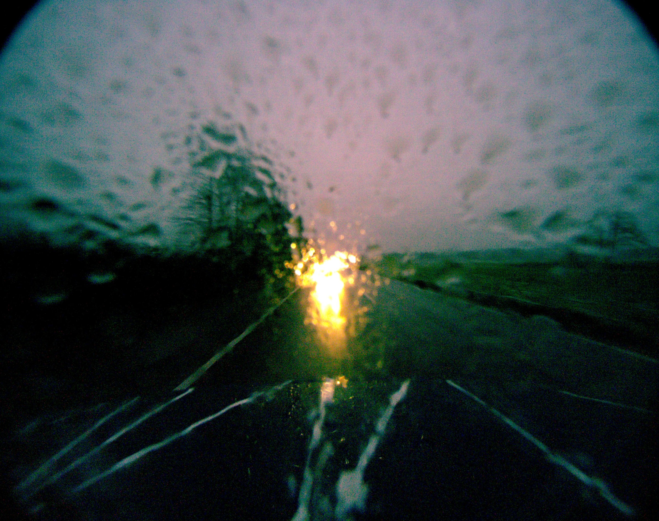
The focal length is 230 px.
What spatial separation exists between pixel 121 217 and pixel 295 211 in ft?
145

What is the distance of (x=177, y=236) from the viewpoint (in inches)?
843

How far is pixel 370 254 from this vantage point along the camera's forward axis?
2.48m

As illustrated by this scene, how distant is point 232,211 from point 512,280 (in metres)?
32.1

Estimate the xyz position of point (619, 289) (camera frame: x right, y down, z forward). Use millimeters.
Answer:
(23538, 2157, 18880)

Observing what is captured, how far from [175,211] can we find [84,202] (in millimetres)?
18158

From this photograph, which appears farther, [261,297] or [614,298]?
[614,298]

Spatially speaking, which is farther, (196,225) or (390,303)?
(196,225)

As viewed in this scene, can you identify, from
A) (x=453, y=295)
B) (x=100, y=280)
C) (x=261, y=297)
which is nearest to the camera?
(x=100, y=280)

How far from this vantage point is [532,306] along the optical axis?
1210cm

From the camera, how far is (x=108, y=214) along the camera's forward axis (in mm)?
7291

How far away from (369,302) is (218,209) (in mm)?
22131

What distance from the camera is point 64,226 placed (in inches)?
244

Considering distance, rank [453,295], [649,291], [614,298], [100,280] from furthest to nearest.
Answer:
1. [649,291]
2. [614,298]
3. [453,295]
4. [100,280]

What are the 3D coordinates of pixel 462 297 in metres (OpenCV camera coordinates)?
(6.05, 1.57, 10.65)

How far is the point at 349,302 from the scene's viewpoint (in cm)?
920

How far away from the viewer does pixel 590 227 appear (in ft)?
200

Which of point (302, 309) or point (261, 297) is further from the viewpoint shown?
point (261, 297)

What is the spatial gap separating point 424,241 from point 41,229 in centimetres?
1078

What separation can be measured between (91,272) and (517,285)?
29.6 metres

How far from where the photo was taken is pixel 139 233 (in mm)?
8345

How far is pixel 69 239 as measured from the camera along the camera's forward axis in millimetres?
6962

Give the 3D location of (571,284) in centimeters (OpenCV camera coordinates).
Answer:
(2396, 207, 2302)
